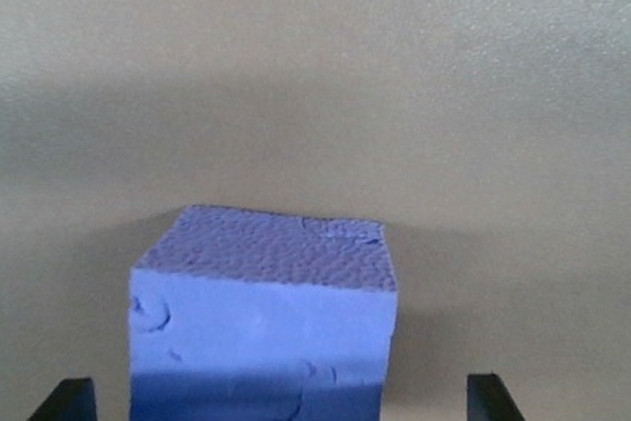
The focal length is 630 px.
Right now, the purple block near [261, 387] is 0.030 m from the gripper tips.
